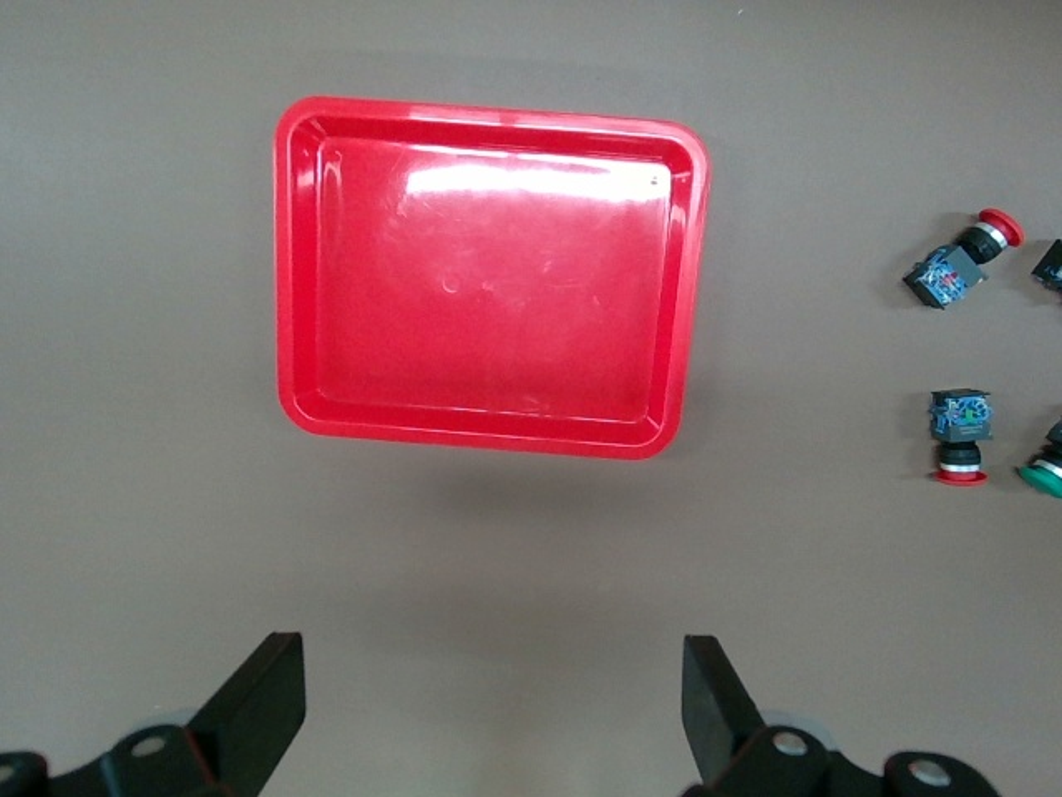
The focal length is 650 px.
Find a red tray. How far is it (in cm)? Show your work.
Position in the image: (488, 266)
Endpoints: (277, 261), (694, 293)
Apparent size = sqrt((694 - 277)**2 + (293 - 261)**2) = 418 px
Real size ~ 33.1 cm
Depth = focal length * real size / apparent size = 650 * 33.1 / 418 = 51.5 cm
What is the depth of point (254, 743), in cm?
12.4
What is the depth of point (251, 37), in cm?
49.7
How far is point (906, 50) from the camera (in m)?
0.489
